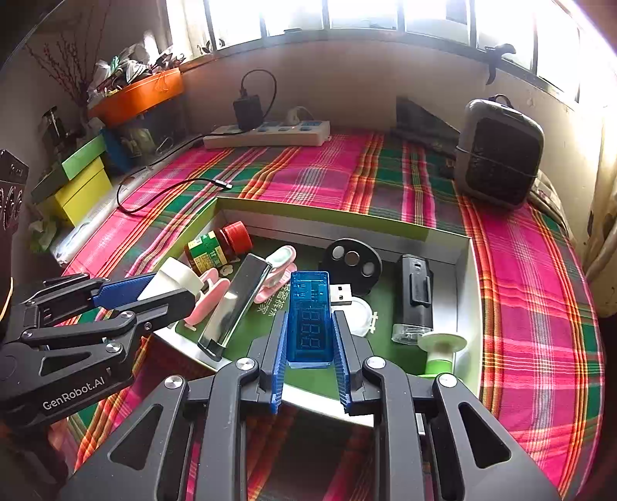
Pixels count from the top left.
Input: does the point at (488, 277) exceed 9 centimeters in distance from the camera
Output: yep
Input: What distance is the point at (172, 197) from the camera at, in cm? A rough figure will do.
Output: 31 centimeters
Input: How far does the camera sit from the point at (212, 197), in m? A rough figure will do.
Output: 0.29 meters
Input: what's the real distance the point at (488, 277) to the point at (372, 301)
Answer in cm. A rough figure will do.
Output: 12 centimeters
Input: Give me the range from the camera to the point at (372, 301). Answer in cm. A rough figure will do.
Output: 17 centimeters
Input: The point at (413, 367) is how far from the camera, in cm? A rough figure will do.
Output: 14 centimeters
